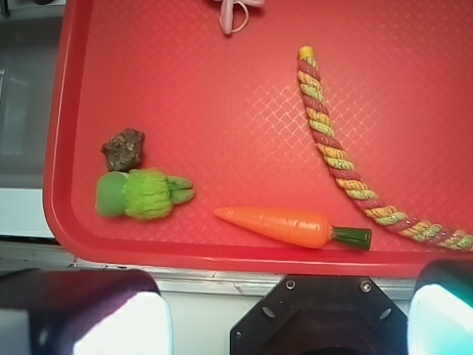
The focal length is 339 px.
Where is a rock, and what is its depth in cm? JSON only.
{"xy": [121, 148], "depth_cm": 27.5}
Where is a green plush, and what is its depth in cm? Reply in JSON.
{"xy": [140, 194], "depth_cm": 26.3}
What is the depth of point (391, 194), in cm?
28.6
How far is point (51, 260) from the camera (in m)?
0.295
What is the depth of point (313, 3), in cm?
30.5
